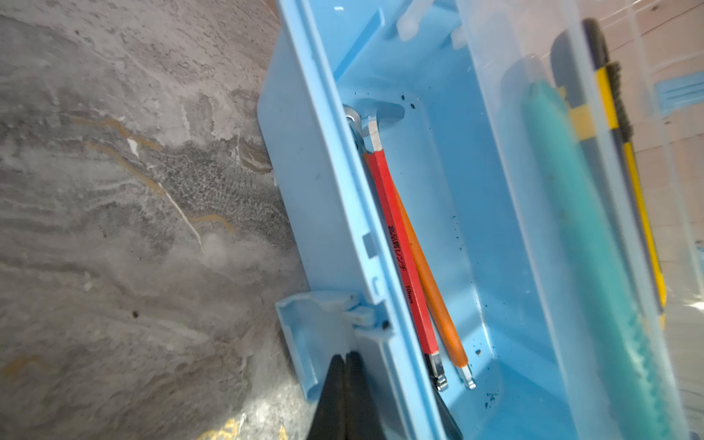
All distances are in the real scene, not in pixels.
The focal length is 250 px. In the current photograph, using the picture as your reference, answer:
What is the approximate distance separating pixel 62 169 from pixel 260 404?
0.12 meters

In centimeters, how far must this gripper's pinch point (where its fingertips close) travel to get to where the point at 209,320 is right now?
6.4

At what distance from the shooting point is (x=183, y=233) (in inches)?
4.39

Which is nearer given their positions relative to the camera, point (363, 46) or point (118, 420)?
point (118, 420)

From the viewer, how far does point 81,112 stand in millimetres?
99

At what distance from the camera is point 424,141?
188mm

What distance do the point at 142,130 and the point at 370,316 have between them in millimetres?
121

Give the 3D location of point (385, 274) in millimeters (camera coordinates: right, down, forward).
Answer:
(12, 14, 75)

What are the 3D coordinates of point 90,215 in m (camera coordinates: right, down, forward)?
(-0.100, -0.004, 0.096)

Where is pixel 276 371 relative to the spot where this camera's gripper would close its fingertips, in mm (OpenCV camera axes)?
(-33, 17, 29)

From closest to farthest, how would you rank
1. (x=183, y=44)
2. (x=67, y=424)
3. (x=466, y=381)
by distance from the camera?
(x=67, y=424)
(x=183, y=44)
(x=466, y=381)

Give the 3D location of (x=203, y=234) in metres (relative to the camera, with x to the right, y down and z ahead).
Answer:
(-0.066, 0.003, 0.115)

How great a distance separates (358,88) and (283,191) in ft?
0.27

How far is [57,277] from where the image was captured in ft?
0.29

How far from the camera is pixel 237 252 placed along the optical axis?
12.2cm

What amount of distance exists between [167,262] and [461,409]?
0.677ft

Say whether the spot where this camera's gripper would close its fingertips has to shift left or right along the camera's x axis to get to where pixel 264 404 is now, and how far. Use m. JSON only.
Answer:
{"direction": "left", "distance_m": 0.038}

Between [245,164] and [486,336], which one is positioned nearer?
[245,164]

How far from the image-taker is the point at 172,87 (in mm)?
116

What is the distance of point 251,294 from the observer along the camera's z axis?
122 mm

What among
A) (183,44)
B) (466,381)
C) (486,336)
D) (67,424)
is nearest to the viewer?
(67,424)

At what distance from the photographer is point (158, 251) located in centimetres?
10.6

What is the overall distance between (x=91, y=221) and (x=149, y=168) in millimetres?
28

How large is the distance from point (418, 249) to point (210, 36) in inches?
6.37

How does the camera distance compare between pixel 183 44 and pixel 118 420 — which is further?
pixel 183 44

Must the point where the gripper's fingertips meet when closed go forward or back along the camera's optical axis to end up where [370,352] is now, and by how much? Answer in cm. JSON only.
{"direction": "back", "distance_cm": 1.7}

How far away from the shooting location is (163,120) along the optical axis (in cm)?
11.3
